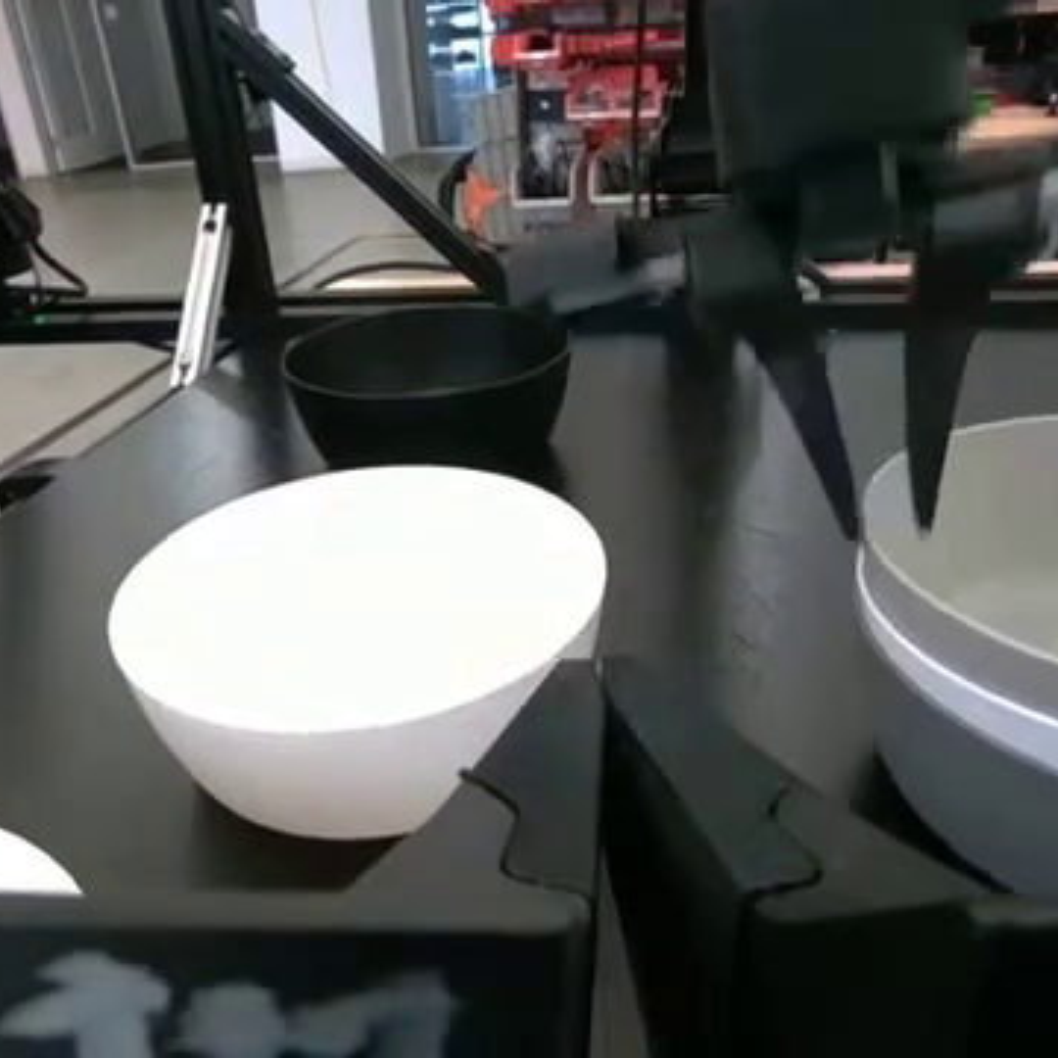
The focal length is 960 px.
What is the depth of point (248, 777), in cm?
26.5
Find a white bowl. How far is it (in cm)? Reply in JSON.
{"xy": [351, 618], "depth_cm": 37.5}
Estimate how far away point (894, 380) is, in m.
0.582
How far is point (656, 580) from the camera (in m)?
0.405
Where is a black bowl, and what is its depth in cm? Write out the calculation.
Location: (468, 412)
Endpoints: (292, 387), (565, 387)
Size in the image = 565 - 292 = 273 px
True size: about 13.9 cm
Distance from the camera = focal length * true size / size in the image = 960 * 13.9 / 273 = 48.9 cm
